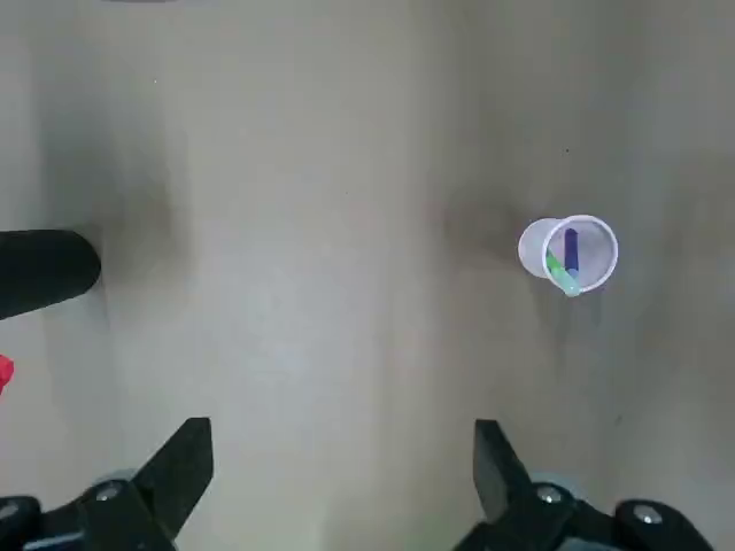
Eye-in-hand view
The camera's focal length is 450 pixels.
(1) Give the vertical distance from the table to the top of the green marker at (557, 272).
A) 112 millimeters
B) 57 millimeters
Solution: A
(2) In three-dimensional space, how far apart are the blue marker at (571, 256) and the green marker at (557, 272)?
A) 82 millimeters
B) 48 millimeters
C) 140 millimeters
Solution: A
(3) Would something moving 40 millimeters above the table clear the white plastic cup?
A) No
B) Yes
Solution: A
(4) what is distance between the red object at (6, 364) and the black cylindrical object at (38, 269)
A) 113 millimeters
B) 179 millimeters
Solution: B
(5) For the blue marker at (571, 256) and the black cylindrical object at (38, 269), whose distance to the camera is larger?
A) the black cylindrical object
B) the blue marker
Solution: B
